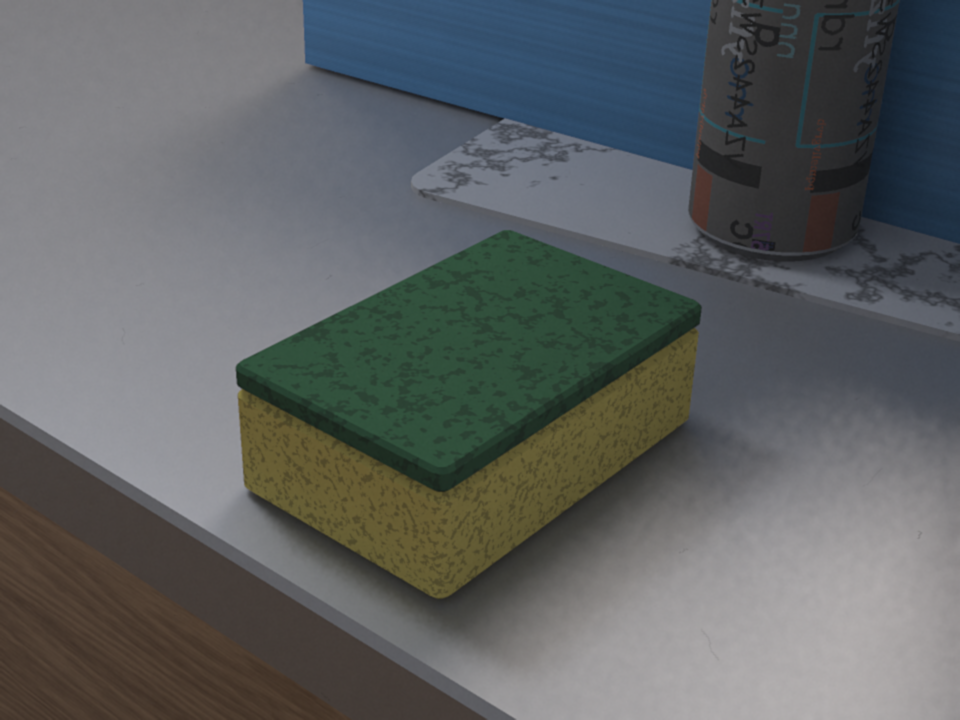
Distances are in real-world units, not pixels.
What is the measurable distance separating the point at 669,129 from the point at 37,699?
35.49 inches

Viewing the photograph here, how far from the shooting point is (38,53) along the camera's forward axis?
1.915 feet

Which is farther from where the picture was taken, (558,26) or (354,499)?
(558,26)

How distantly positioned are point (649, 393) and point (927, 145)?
16.1 centimetres

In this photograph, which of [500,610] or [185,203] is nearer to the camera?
[500,610]

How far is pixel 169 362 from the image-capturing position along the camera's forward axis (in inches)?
14.79

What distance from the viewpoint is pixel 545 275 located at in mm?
350

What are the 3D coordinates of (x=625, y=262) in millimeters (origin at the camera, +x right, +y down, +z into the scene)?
(44, -30, 433)

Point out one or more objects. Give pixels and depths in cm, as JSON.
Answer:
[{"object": "sponge", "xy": [466, 405], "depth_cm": 29.8}]

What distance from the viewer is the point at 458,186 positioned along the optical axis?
47.3cm

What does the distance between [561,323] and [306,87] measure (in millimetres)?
263

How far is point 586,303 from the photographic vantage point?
338mm

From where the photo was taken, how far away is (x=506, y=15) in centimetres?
50.9

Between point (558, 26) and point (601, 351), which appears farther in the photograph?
point (558, 26)

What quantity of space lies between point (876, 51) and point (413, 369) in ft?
0.59

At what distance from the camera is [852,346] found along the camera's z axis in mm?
392

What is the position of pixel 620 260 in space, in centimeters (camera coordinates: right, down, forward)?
(4.3, -3.0, 43.4)

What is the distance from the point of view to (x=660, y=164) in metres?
0.49
